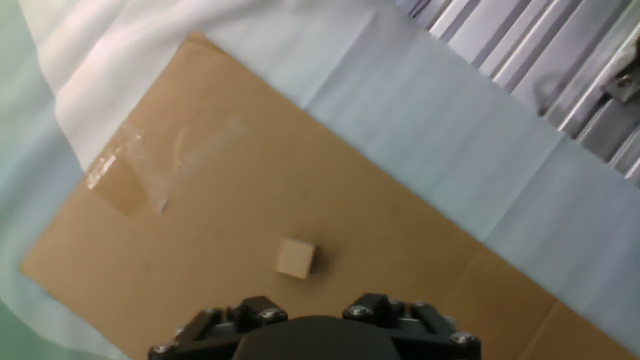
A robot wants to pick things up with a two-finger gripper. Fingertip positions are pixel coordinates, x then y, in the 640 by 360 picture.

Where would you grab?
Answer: [[270, 248], [322, 262]]

